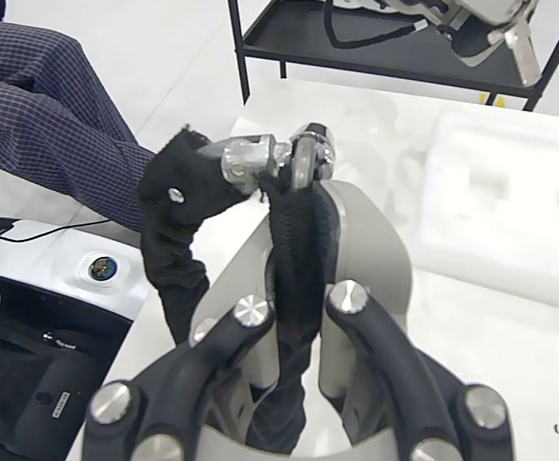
more distant of the spot at pixel <220, 121> / the spot at pixel <126, 144>: The spot at pixel <220, 121>
which farther the spot at pixel <346, 358> vs the spot at pixel <549, 406>: The spot at pixel <549, 406>
depth reading for the spot at pixel <141, 435>: 6.4 centimeters
